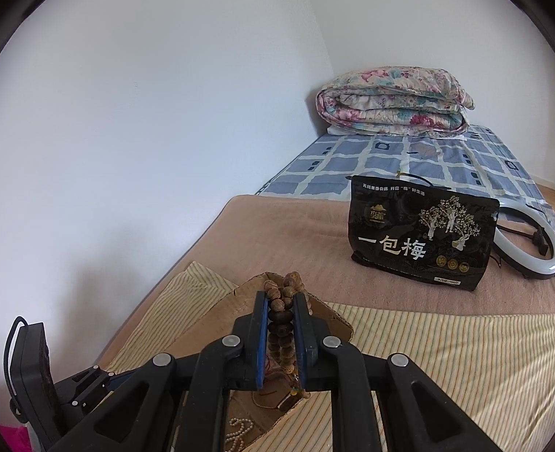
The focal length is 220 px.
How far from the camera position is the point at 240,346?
7.3 centimetres

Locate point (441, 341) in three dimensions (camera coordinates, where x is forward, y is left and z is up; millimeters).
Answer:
(210, -221, -150)

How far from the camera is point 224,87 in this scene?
56.8 centimetres

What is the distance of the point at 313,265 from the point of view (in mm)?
398

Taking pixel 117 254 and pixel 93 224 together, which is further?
pixel 117 254

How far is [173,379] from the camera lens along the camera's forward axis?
2.25 inches

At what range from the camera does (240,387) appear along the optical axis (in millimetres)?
61

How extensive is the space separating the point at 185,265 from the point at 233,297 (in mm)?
241

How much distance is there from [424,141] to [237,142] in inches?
29.75

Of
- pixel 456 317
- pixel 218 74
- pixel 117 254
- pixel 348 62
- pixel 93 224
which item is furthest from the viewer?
pixel 348 62

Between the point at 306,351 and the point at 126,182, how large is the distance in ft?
1.606

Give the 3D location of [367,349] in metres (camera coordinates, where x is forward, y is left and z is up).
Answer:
(0.246, -0.120, -0.160)

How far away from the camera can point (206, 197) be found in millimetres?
591

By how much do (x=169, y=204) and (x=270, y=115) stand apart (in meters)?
0.503

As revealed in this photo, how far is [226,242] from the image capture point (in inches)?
20.64

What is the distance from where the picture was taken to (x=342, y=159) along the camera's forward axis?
30.38 inches

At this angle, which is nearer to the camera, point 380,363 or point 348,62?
point 380,363

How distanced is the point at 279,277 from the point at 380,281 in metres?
0.166

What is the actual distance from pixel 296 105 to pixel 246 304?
2.871ft

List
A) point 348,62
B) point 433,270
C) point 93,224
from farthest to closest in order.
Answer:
point 348,62 → point 93,224 → point 433,270

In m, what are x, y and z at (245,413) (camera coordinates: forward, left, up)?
(0.210, 0.041, -0.237)

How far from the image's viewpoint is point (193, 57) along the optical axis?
45.4cm
